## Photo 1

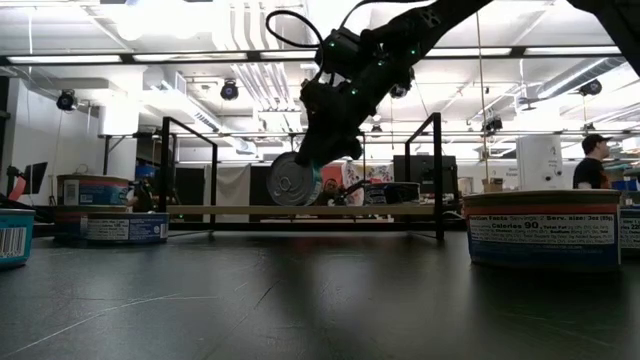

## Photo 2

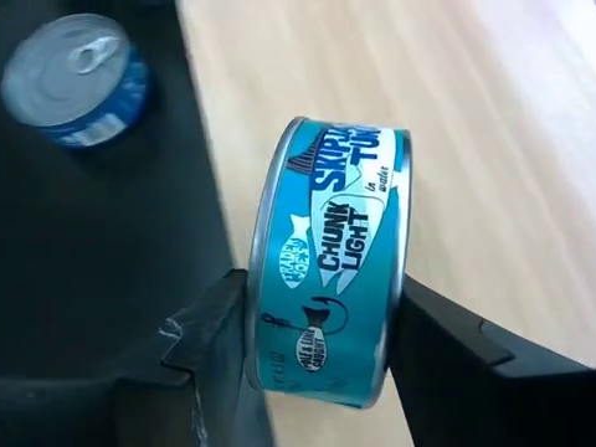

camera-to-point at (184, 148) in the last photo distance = 24.9 centimetres
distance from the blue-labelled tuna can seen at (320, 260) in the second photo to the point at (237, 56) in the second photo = 15.8 centimetres
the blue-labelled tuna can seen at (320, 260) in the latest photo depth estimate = 8.6 centimetres
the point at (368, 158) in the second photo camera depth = 9.4 centimetres
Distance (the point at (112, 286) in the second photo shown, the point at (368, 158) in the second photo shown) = 18.8 centimetres
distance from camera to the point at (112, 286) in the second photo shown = 22.7 centimetres
